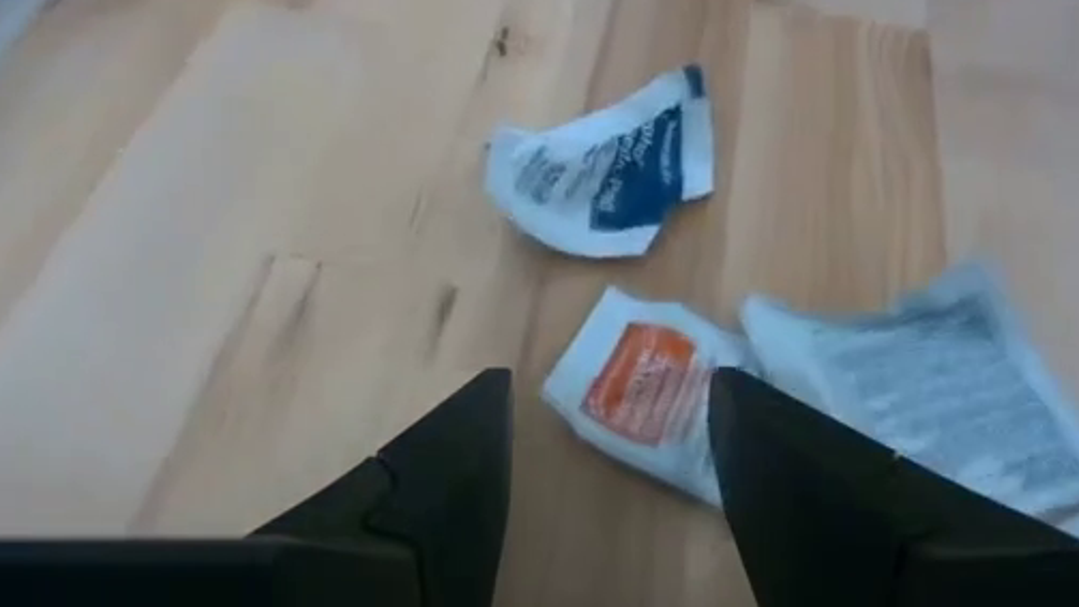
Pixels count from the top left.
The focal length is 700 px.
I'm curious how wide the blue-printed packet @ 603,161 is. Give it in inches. 1.8 in
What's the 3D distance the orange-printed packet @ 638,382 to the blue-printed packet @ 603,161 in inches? 1.9 in
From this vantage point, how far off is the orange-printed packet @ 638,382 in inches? 4.7 in
